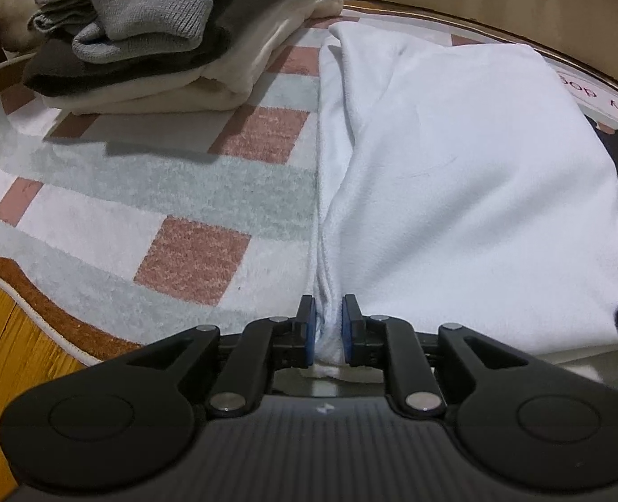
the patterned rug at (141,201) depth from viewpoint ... 9.2 in.
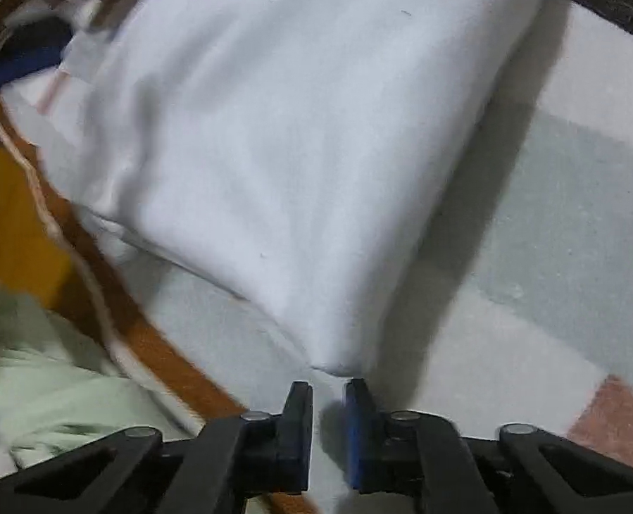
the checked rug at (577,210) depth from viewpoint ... 5.6 in.
